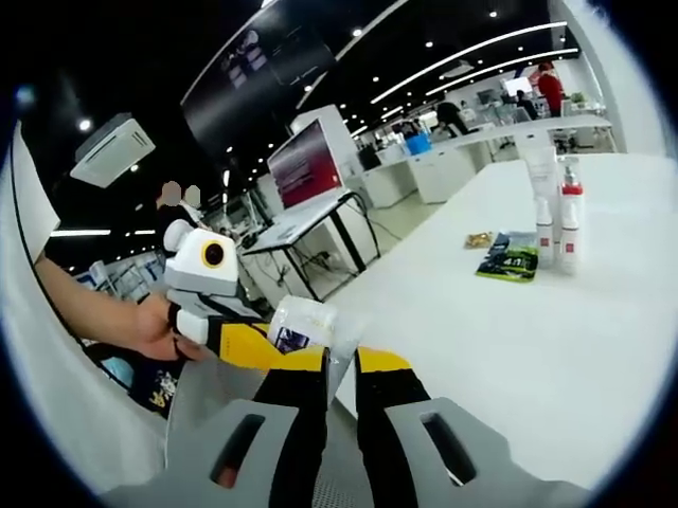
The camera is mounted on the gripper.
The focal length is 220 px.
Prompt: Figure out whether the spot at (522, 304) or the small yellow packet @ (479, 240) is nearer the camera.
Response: spot at (522, 304)

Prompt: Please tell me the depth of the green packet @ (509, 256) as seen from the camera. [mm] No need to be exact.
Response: 332

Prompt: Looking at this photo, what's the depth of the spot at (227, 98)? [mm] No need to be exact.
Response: 547

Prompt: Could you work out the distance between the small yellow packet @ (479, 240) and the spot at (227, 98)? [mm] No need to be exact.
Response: 847

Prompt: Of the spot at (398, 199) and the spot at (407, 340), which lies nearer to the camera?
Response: spot at (407, 340)

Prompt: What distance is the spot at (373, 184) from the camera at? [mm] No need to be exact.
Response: 3691

